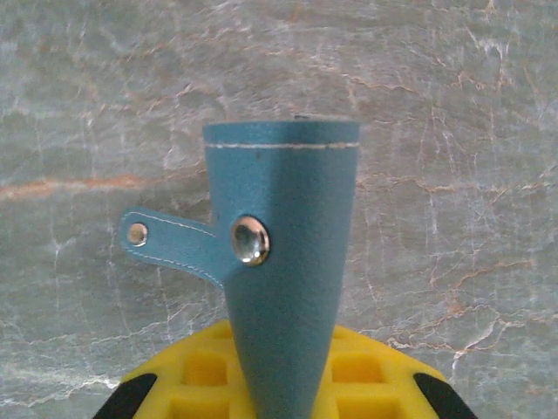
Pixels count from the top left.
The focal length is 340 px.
- the holder @ (283, 262) distance from pixel (227, 106): 0.13 m
- the holder @ (283, 262) range from camera: 0.05 m
- depth at pixel (166, 279): 0.15 m
- true distance pixel (503, 21) to pixel (518, 186): 0.11 m
- pixel (227, 106) depth (from camera): 0.16 m
- depth to pixel (322, 80): 0.18 m
- dist pixel (166, 279) to pixel (218, 13): 0.13 m
- pixel (503, 21) distance from viewpoint: 0.22 m
